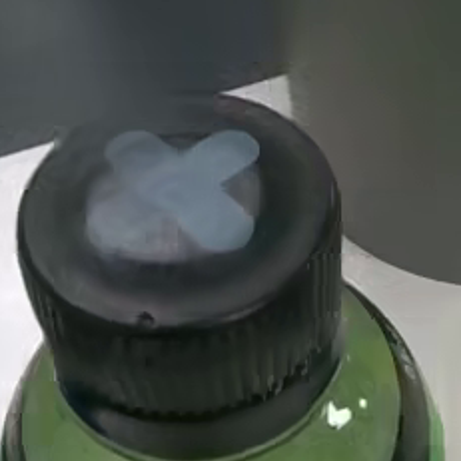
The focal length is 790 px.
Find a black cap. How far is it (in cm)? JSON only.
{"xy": [172, 280], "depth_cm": 6.6}
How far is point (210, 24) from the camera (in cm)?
163.7
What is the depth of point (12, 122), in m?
1.45
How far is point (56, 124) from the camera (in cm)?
144.8
